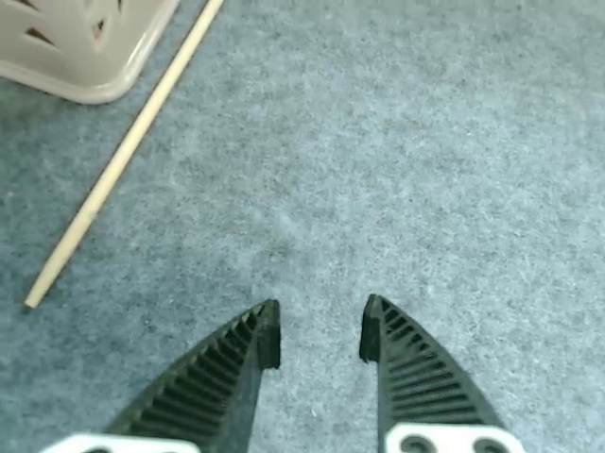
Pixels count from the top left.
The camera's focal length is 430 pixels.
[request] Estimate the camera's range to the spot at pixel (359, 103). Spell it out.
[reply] Twenty-one centimetres
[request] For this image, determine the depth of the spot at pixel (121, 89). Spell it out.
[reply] Eighteen centimetres
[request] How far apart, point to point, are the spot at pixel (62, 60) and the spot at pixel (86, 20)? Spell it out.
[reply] Two centimetres
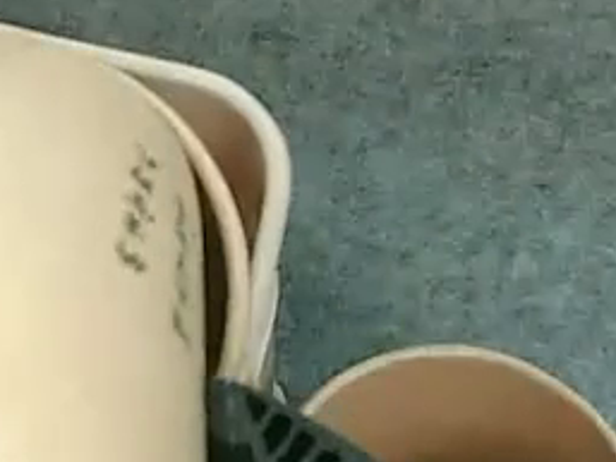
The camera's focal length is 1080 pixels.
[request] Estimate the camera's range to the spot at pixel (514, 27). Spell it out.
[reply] Thirty-three centimetres
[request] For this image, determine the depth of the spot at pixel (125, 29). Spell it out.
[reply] Thirty-three centimetres
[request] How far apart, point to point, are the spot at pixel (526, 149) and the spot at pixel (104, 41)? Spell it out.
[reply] Thirteen centimetres
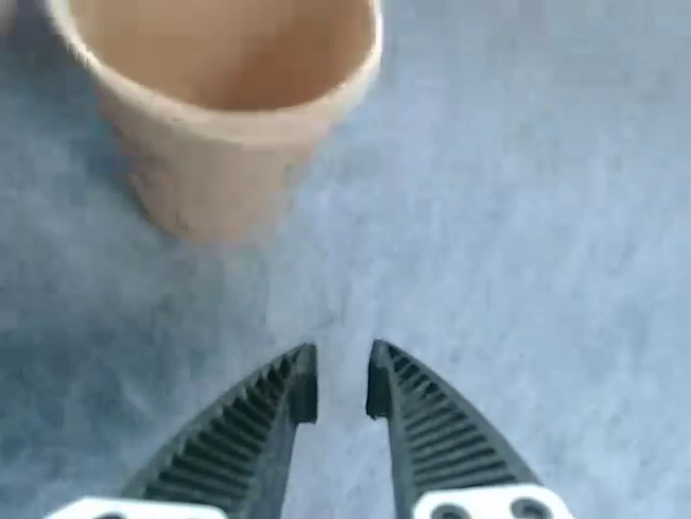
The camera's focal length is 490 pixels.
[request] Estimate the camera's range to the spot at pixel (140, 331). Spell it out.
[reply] Seventeen centimetres
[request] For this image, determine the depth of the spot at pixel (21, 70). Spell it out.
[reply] Eighteen centimetres
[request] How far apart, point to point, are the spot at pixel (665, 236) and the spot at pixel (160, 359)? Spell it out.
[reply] Twenty-five centimetres
